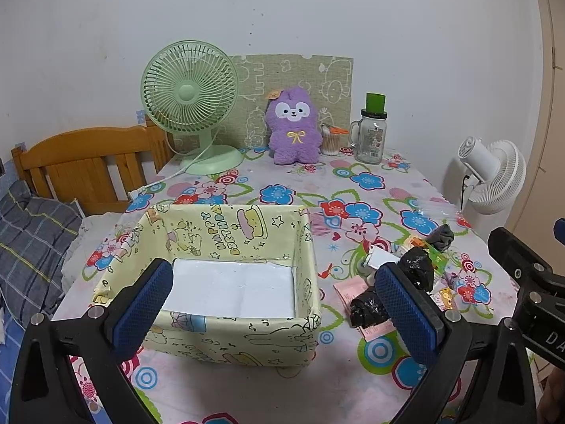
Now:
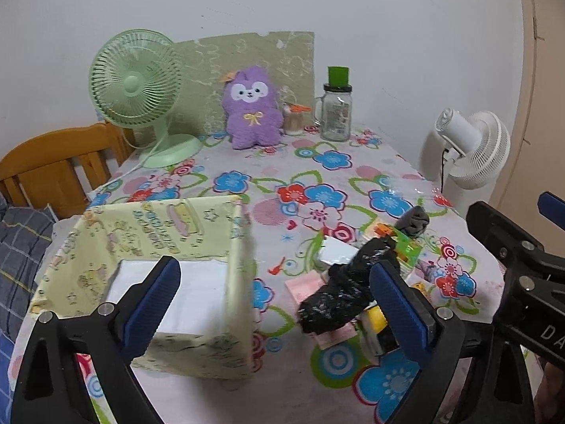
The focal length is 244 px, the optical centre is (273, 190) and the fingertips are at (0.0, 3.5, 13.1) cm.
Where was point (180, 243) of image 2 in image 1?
[242, 246]
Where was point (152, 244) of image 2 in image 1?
[215, 245]
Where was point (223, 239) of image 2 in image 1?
[284, 244]
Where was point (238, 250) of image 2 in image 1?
[312, 250]
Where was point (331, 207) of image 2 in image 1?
[369, 222]
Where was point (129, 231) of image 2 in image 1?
[192, 231]
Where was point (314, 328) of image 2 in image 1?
[363, 322]
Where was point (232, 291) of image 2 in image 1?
[313, 284]
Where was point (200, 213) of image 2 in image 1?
[267, 219]
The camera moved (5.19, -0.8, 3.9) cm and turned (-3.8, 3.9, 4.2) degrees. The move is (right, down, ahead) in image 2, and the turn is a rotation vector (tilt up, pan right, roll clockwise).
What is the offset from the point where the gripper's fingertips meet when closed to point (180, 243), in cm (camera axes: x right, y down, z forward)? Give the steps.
Same point in image 1: (242, 246)
Lens distortion: too large to triangulate
Depth ~ 26.0 cm
Right of the camera ~ -10.6 cm
Down from the camera ~ 6.1 cm
From the fingertips = (right, down, depth) - fingertips = (-10.6, 6.1, 26.0) - (0.0, 3.5, 13.1) = (-10.6, 2.6, 12.9) cm
Would the fingertips close on that exact spot? no
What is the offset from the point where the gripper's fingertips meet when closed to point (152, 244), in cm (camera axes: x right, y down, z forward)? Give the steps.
Same point in image 1: (215, 245)
Lens distortion: too large to triangulate
Depth ~ 25.8 cm
Right of the camera ~ -14.2 cm
Down from the camera ~ 6.3 cm
From the fingertips = (right, down, depth) - fingertips = (-14.2, 6.3, 25.8) - (0.0, 3.5, 13.1) = (-14.2, 2.8, 12.7) cm
Would the fingertips close on that exact spot? no
